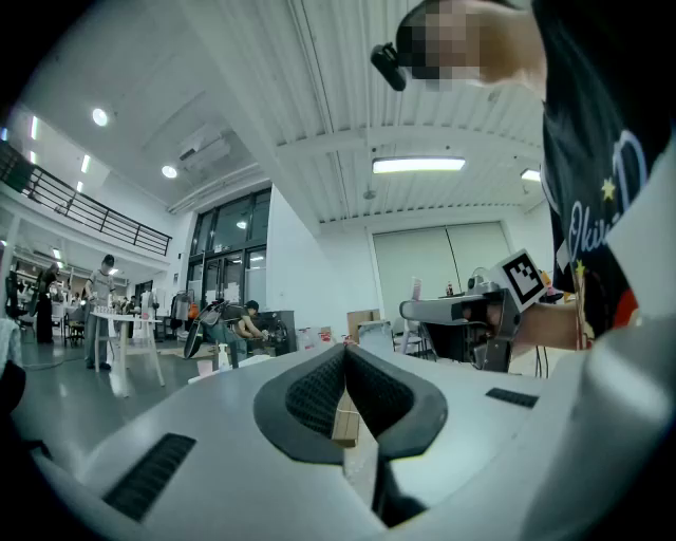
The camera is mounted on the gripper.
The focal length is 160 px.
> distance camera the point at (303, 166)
6 feet
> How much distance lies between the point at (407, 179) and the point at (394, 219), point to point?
4 feet
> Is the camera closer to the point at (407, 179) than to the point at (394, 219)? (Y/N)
Y
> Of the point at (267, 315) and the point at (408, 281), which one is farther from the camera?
the point at (408, 281)
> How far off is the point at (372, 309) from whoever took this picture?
10 feet
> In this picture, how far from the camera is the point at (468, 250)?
10 feet
